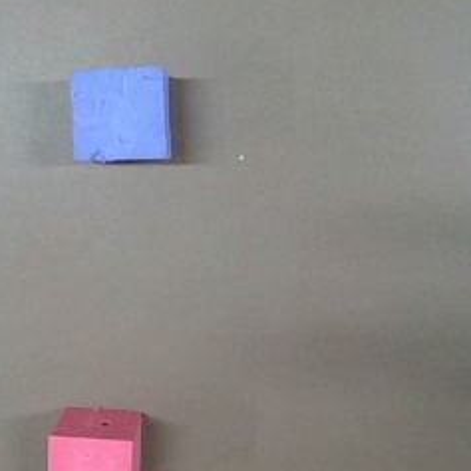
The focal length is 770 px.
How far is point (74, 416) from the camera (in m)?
0.579
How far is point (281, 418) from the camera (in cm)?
58.9
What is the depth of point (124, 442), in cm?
53.8
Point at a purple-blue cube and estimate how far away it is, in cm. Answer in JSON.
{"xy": [118, 102], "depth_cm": 49.9}
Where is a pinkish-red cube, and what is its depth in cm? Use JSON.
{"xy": [96, 444], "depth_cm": 53.8}
